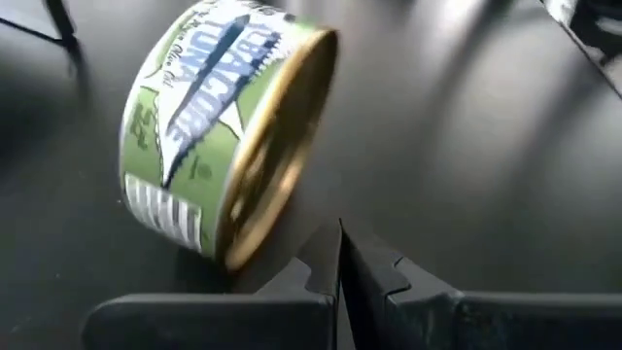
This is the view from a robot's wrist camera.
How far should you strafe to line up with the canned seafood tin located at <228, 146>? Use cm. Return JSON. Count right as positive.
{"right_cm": -3}

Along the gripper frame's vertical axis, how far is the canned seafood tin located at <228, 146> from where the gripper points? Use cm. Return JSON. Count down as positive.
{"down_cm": -4}

